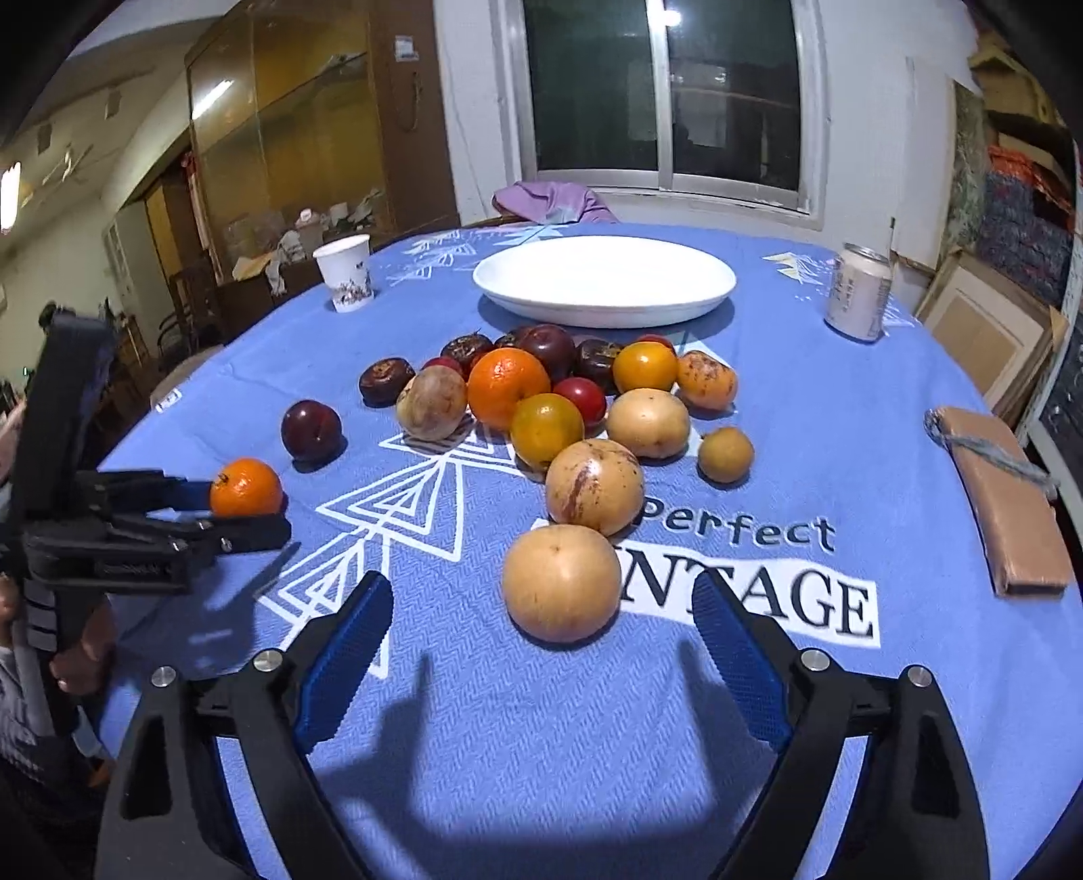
How far back from the lens is the paper cup at (344, 260) in mm? A rough figure will do.

Approx. 405 mm.

Determine the physical width of the tan round fruit at (562, 573). Give it in mm. A rough figure will do.

Approx. 43 mm.

Which has the larger distance to the camera, the white oval dish or the can at (863, 273)?

The white oval dish.

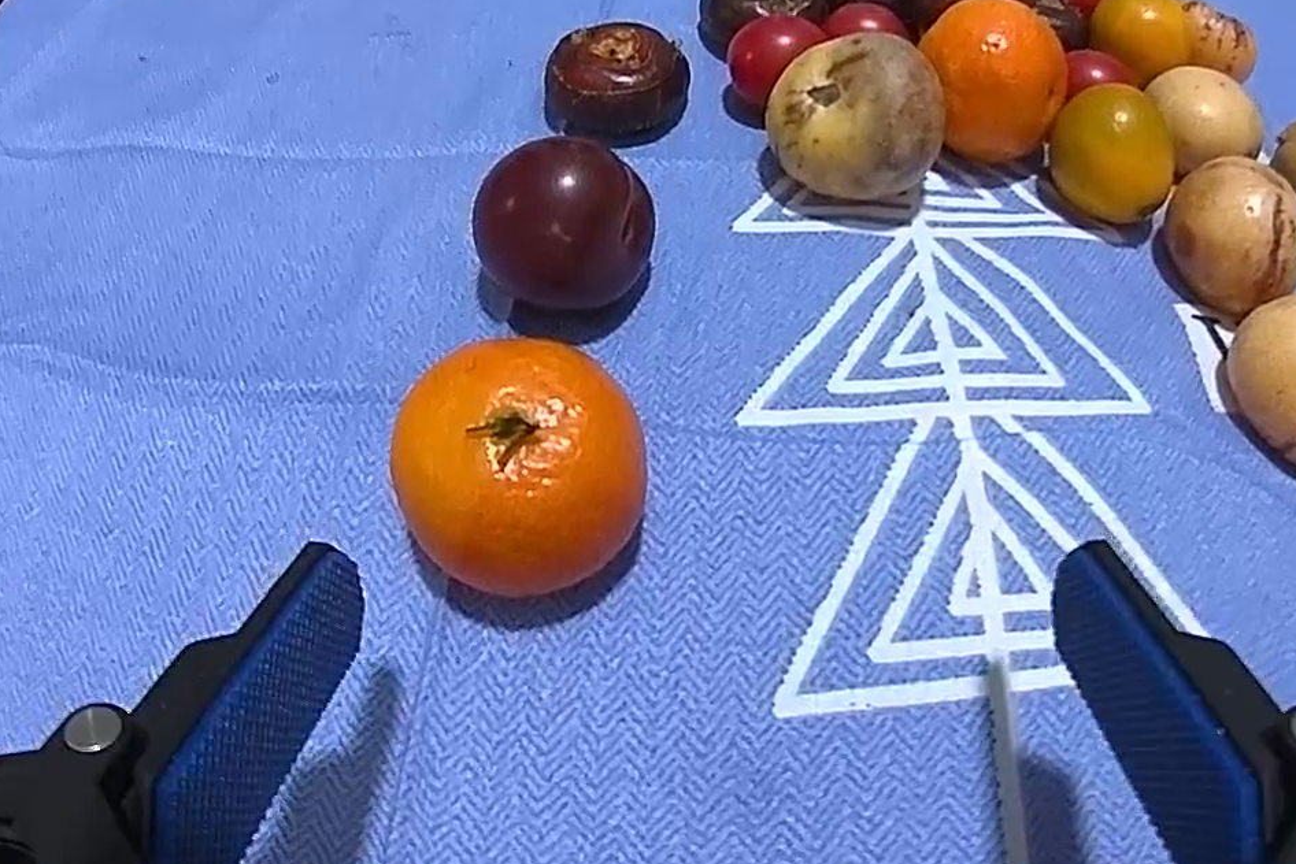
How far back from the lens is the mandarin at (515, 444) in mm? A rough figure will do.

Approx. 126 mm.

Determine the physical width of the mandarin at (515, 444). Give it in mm. A rough figure will do.

Approx. 42 mm.

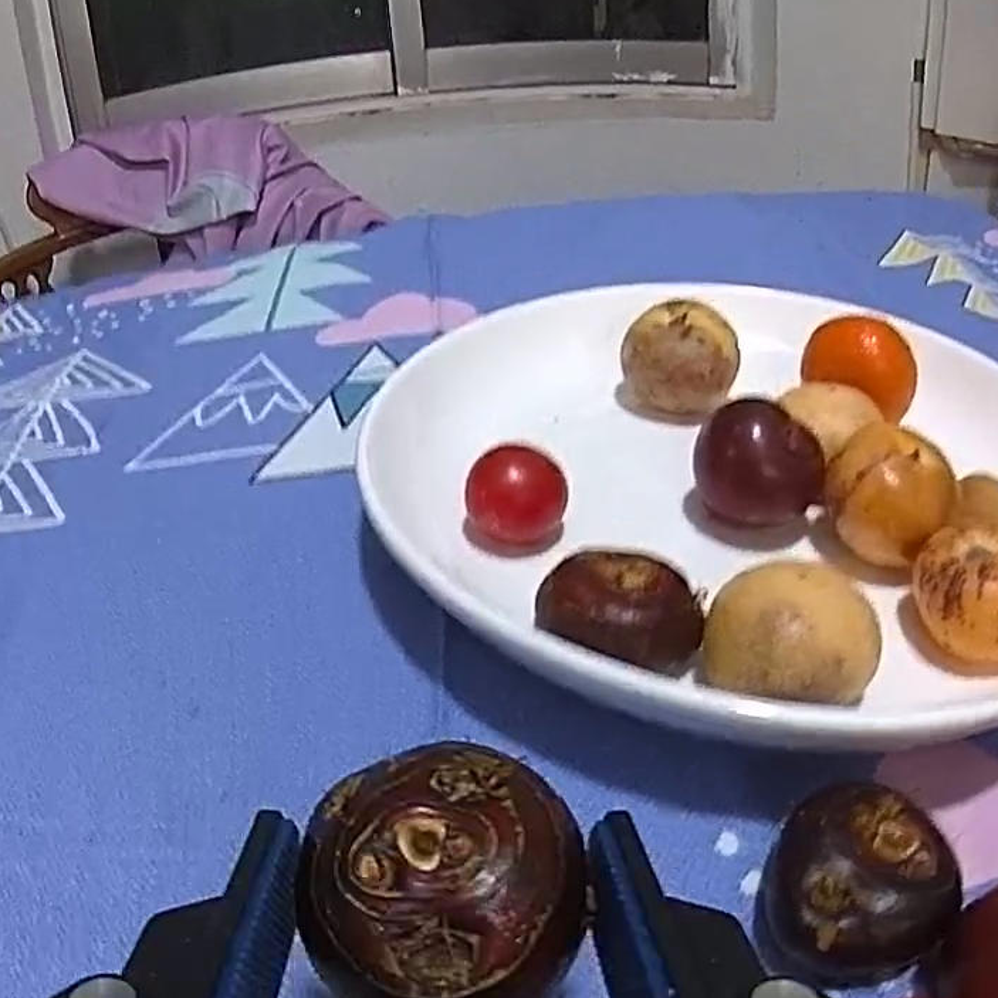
How far back from the lens is the white oval plate in mm? A rough figure will do.

Approx. 326 mm.

Determine the physical width of the red tomato at (511, 497). Give it in mm. A rough figure will do.

Approx. 30 mm.

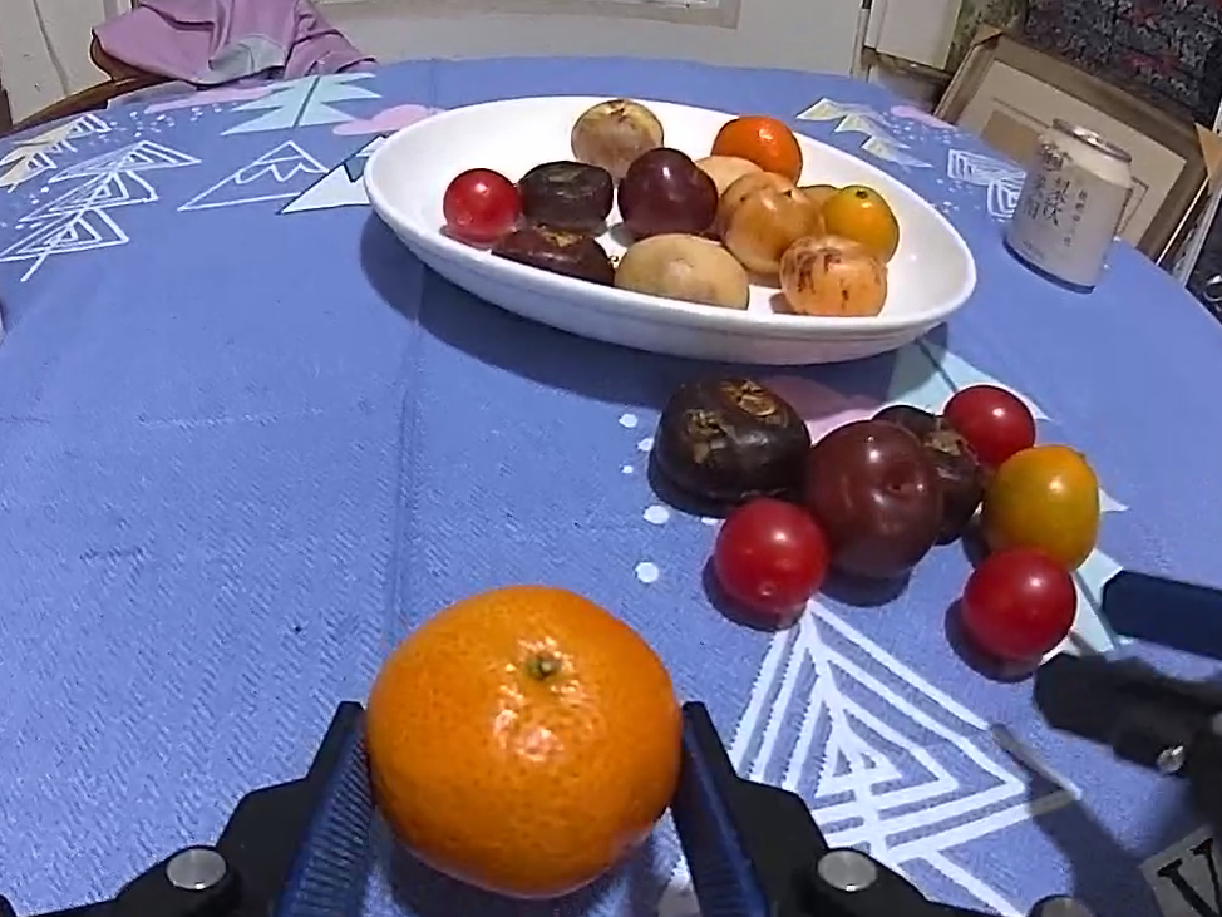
How far back from the lens is the white oval plate in mm? A rough figure will do.

Approx. 304 mm.

Determine the physical width of the orange at (520, 728). Give it in mm. A rough figure will do.

Approx. 44 mm.

